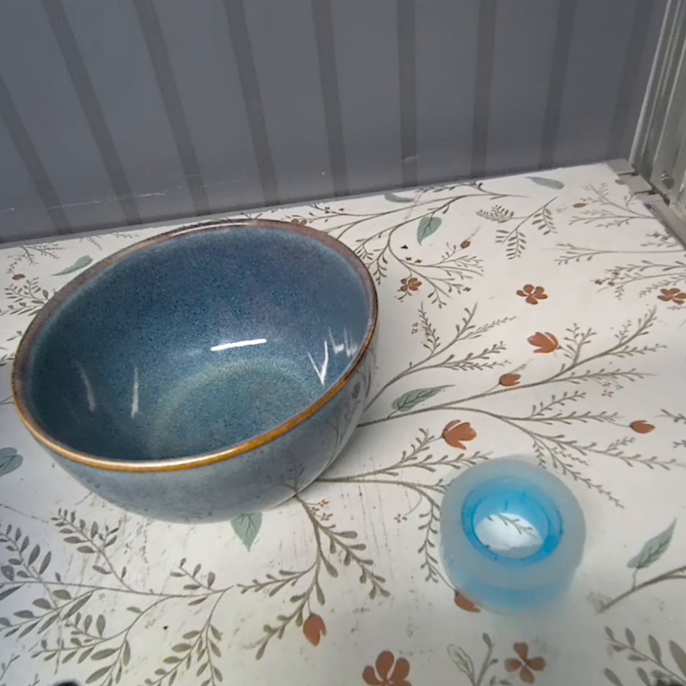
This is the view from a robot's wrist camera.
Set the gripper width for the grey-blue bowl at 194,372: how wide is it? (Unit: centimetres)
I'd say 13.2 cm.
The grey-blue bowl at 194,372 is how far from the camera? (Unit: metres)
0.285 m from the camera.
